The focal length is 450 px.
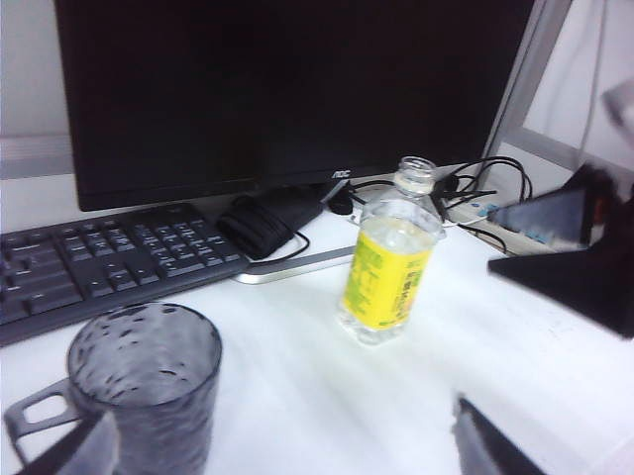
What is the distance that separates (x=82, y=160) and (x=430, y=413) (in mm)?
336

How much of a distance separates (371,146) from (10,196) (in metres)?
0.362

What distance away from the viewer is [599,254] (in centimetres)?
26.7

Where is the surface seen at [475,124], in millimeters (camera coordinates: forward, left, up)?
(601, -200, 153)

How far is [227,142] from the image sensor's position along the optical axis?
0.412 m

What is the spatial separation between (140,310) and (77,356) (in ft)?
0.127

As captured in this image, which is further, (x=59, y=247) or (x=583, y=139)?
(x=583, y=139)

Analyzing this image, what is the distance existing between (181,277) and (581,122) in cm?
69.0

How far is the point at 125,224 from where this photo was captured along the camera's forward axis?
1.497 ft

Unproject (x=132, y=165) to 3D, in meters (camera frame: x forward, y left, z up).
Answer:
(0.376, 0.160, 0.061)

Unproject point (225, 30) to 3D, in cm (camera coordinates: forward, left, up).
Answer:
(35.6, 7.9, 16.4)

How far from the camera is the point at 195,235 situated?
456 mm

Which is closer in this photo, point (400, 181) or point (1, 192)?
point (400, 181)

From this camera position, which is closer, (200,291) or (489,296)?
(200,291)

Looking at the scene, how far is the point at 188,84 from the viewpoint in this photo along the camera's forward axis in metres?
0.364

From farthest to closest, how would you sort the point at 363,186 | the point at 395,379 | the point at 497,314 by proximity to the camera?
the point at 363,186 → the point at 497,314 → the point at 395,379

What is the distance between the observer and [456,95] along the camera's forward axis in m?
0.548

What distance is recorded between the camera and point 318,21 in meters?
0.395

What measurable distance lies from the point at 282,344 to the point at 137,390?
0.425ft

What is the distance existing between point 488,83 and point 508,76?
0.037 metres

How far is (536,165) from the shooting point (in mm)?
820

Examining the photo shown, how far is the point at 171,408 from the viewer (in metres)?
0.212

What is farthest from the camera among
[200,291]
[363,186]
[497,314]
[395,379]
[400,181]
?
[363,186]
